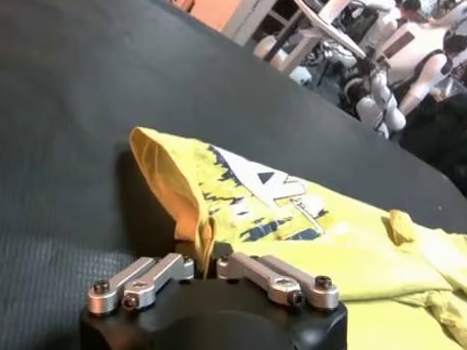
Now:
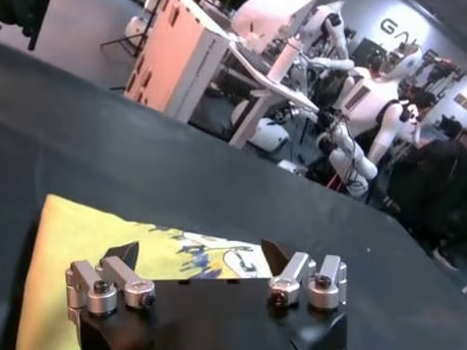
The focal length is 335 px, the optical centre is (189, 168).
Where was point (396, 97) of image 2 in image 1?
[441, 46]
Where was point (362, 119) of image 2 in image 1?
[399, 68]
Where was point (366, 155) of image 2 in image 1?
[398, 106]
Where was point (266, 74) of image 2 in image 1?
[317, 12]
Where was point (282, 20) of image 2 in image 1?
out of view
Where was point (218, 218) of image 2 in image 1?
[336, 174]
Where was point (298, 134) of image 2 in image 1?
[317, 77]
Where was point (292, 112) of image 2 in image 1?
[325, 54]
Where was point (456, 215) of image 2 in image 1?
[463, 170]
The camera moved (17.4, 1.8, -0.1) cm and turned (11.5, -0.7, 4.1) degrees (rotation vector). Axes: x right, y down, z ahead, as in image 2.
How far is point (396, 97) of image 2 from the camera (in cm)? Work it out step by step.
Same point in image 1: (441, 46)
Lens distortion: small
Without the rotation = (441, 46) rotated by (-11.5, 0.7, -4.1) degrees = (427, 100)
Disparity in x = 427 - 396 = 31 px
Pixels from centre = 427 - 189 = 238 px
Depth = (focal length × move right - pixels from centre × move ahead) / disparity = (335 × 17.4 - 238 × (-0.1)) / 31 = (5829 - (-23.8)) / 31 = 5852.8 / 31 = 188.8 cm
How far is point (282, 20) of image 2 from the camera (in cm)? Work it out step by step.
Same point in image 1: out of view, so can't triangulate
Depth ≈ 228.9 cm
